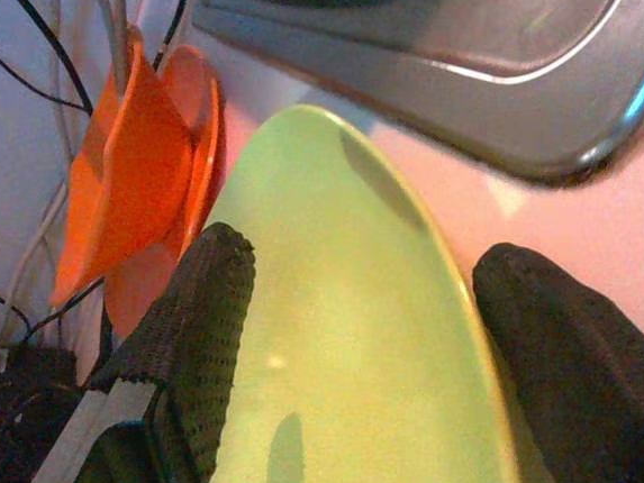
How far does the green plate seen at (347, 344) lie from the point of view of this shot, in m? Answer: Around 0.149m.
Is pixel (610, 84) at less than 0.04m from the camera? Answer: No.
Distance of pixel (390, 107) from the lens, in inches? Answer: Around 5.9in.
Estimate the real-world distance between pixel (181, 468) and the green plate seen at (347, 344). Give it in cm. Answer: Around 8.8cm.
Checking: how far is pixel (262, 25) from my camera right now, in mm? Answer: Around 273mm.
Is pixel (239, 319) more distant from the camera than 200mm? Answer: No.
